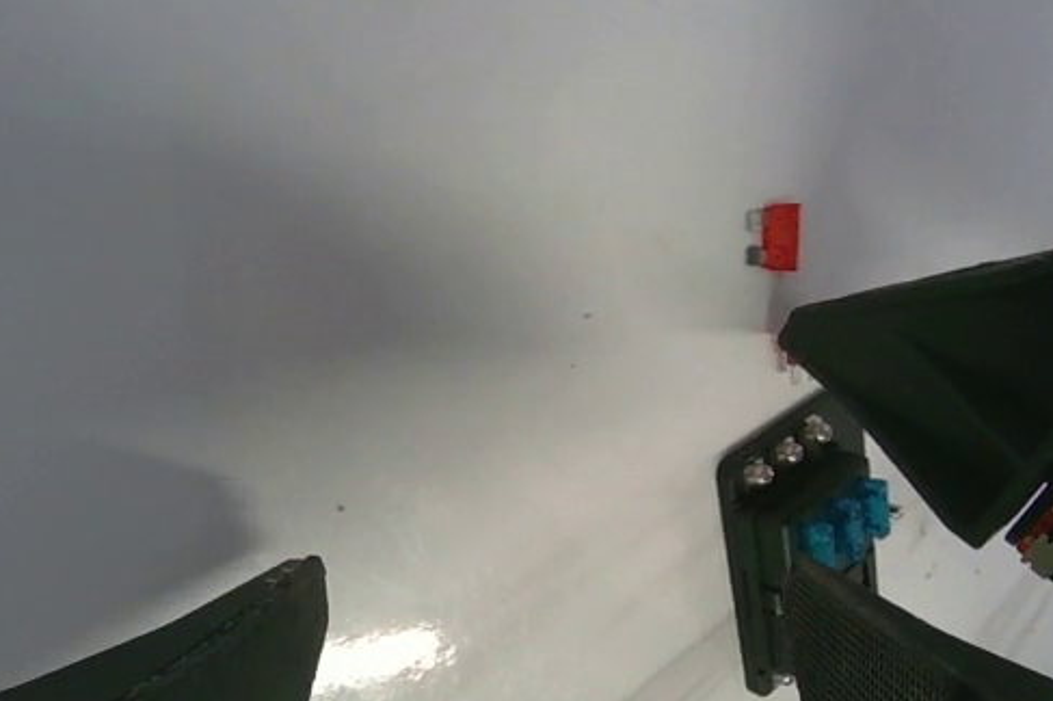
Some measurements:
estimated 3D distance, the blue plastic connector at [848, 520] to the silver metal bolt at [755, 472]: 3.0 cm
